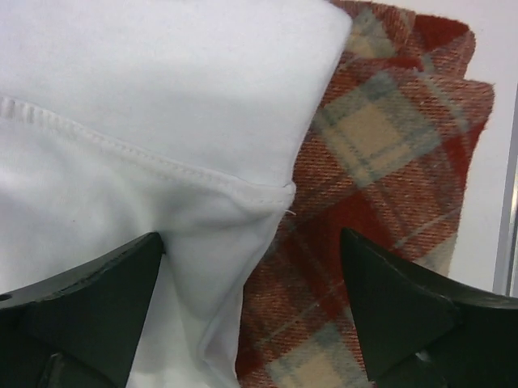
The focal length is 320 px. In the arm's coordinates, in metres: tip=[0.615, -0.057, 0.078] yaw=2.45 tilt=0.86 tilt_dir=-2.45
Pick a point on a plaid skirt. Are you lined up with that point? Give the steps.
Plaid skirt: at (380, 162)
Going straight down, the gripper lands at: (249, 237)
Error right in the image ~ 0.066 m
Error up in the image ~ 0.035 m
Image right, in the arm's axes = (cos(yaw), sin(yaw)) = (cos(2.45), sin(2.45)) = (-0.770, 0.638)
Image up, in the arm's axes = (-sin(yaw), cos(yaw)) = (-0.638, -0.770)
Move = error right * image right + error up * image up = 0.066 * (-0.770, 0.638) + 0.035 * (-0.638, -0.770) = (-0.073, 0.015) m
Target = tip + move = (0.615, -0.057) + (-0.073, 0.015) = (0.542, -0.042) m
Distance to move = sqrt((-0.073)**2 + 0.015**2) = 0.075 m
Lined up (within 0.02 m)? 0.075 >= 0.02, so no
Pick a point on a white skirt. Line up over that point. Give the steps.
White skirt: at (162, 97)
Going straight down, the gripper lands at: (249, 237)
Error right in the image ~ -0.036 m
Error up in the image ~ 0.060 m
Image right, in the arm's axes = (cos(yaw), sin(yaw)) = (cos(2.45), sin(2.45)) = (-0.770, 0.638)
Image up, in the arm's axes = (-sin(yaw), cos(yaw)) = (-0.638, -0.770)
Move = error right * image right + error up * image up = -0.036 * (-0.770, 0.638) + 0.060 * (-0.638, -0.770) = (-0.011, -0.069) m
Target = tip + move = (0.615, -0.057) + (-0.011, -0.069) = (0.604, -0.126) m
Distance to move = sqrt((-0.011)**2 + (-0.069)**2) = 0.070 m
Lined up before the move (within 0.02 m)? 0.070 >= 0.02, so no
